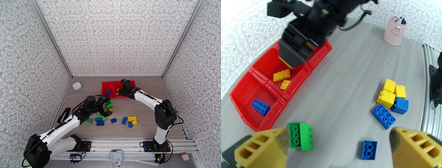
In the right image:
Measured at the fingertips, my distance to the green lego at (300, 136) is 19 centimetres.
